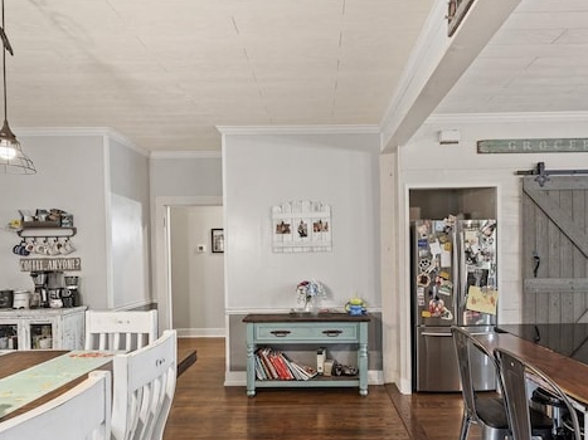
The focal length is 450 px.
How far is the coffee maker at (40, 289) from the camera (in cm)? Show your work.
Edge pixels: (39, 271), (41, 307)
Real size ≈ 35.4 cm
Size in pixels = √((41 - 39)² + (307 - 271)²) = 36 px
Depth = focal length × real size / size in pixels = 450 × 35.4 / 36 = 442.5 cm
